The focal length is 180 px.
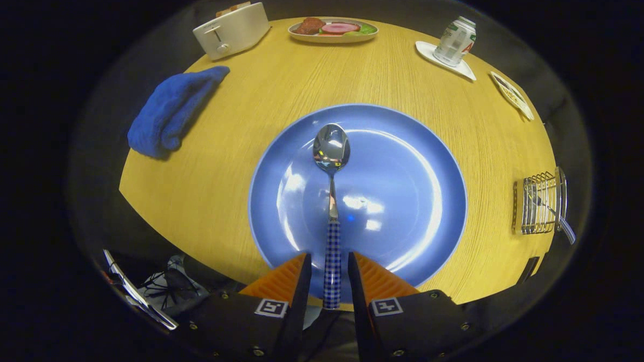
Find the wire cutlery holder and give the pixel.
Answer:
[538, 204]

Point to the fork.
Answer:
(563, 225)

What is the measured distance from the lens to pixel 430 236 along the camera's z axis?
0.145 metres

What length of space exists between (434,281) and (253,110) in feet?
1.102

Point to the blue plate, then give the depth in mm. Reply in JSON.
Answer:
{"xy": [415, 164], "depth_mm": 166}

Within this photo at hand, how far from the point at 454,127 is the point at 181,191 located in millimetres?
391

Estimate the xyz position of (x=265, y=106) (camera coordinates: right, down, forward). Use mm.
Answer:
(-75, -113, 207)

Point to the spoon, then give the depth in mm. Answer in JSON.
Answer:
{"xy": [332, 201], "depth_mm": 156}

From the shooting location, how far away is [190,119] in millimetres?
196

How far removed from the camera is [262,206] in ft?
0.485

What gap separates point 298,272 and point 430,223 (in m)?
0.135

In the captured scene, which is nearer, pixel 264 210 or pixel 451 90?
pixel 264 210

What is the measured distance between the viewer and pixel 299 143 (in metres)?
0.168

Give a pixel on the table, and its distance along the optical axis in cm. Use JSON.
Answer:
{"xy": [263, 93], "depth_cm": 21.4}

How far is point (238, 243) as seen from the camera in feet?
0.542

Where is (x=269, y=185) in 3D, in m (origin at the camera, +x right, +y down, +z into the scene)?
(-0.047, 0.005, 0.156)

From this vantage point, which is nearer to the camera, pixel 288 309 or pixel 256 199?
pixel 288 309

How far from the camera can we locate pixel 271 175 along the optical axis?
15.7cm

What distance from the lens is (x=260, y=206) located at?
0.146 meters

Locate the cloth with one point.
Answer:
[168,112]

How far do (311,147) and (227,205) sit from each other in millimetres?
117

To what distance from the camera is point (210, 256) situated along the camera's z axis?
0.534ft

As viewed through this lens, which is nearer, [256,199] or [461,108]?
[256,199]
